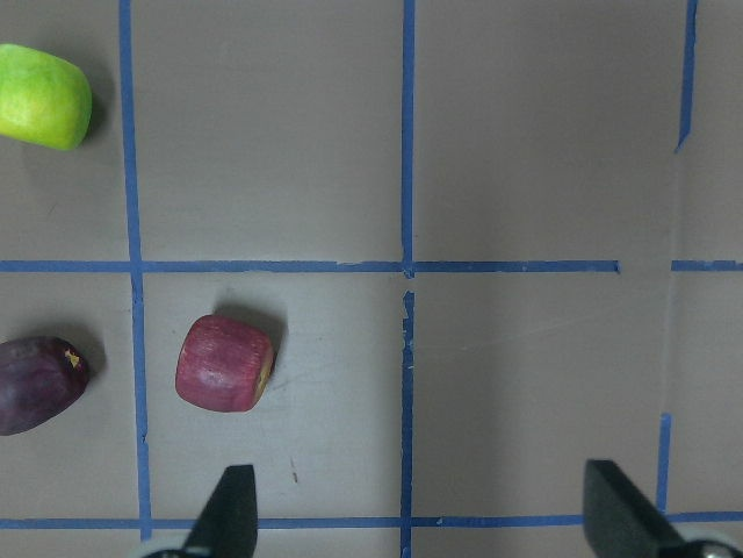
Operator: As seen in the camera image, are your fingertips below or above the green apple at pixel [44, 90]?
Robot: below
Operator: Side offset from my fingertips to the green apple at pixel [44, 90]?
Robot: 25.7 cm left
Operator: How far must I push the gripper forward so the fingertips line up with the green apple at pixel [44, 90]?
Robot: 25.3 cm
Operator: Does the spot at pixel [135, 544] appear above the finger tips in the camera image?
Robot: no
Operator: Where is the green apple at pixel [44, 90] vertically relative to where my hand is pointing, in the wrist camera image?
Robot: 17.0 cm up
